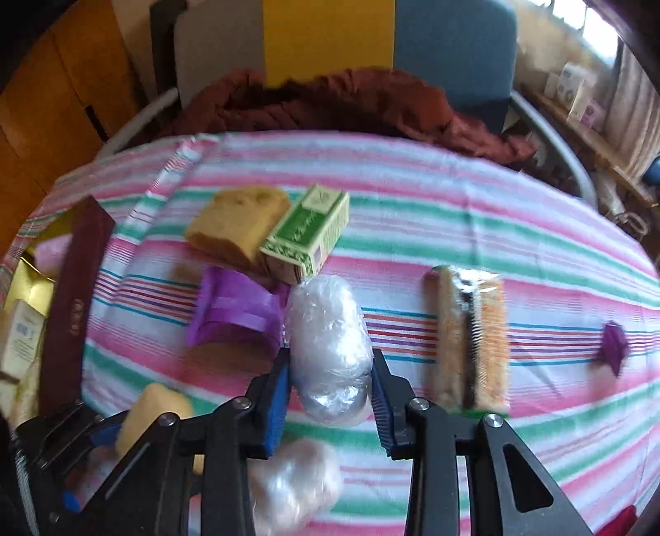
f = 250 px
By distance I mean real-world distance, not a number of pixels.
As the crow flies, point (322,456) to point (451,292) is 12.3 cm.
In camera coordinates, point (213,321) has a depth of 12.5 cm.
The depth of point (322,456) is 10.3 cm.
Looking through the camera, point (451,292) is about 15.0 cm away.
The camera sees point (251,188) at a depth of 17.7 cm.
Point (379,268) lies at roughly 17.7 cm from the camera.
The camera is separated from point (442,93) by 27.5 cm.
